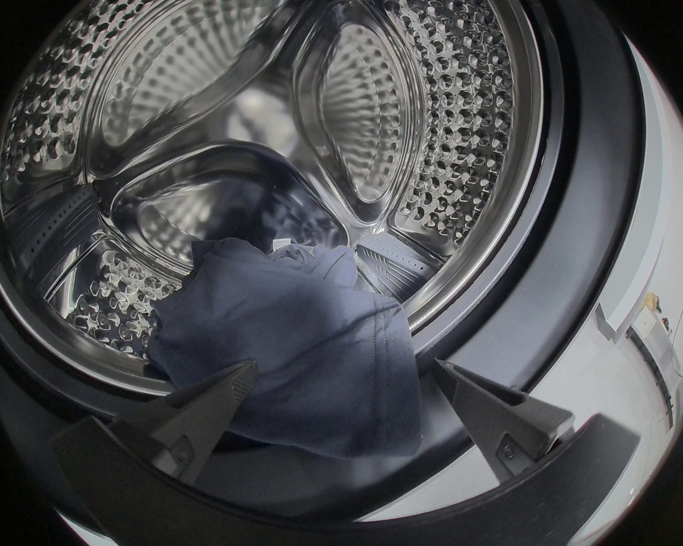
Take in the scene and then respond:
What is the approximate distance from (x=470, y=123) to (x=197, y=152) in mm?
349

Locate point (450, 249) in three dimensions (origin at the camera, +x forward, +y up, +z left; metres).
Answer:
(0.240, 0.033, -0.156)

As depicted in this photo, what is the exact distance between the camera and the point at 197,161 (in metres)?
0.167

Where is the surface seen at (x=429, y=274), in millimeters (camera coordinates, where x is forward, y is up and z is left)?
(203, -2, -103)

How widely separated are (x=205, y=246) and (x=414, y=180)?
324mm

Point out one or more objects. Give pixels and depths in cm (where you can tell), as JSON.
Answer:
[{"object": "navy garment", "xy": [300, 355]}, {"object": "steel drum", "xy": [355, 129], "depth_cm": 22.3}, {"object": "dark door seal", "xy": [568, 248]}]

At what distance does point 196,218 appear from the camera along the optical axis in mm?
213

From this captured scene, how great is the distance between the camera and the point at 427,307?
0.390ft

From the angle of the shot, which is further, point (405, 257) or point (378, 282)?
point (378, 282)

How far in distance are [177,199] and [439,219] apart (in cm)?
37.3

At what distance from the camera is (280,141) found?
0.644 ft

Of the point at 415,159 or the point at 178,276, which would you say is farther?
the point at 415,159

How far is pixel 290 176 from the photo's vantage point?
0.754ft

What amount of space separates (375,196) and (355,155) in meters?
0.082

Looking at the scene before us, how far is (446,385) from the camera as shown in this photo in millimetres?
76

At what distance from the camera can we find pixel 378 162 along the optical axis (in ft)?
0.906

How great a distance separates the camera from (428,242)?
0.871 feet

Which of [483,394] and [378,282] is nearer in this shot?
[483,394]
